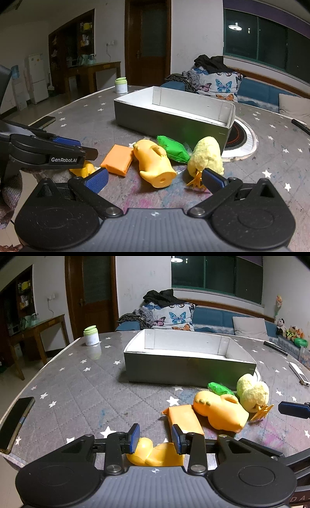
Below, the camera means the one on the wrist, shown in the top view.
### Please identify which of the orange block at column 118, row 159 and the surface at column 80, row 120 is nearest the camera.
the orange block at column 118, row 159

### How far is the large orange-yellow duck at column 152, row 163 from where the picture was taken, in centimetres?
about 19.4 cm

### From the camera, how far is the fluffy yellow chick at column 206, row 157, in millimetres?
about 188 mm

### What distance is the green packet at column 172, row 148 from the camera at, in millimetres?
about 235 mm

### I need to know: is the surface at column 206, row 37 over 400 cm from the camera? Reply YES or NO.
NO

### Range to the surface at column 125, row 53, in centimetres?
about 230.9 cm

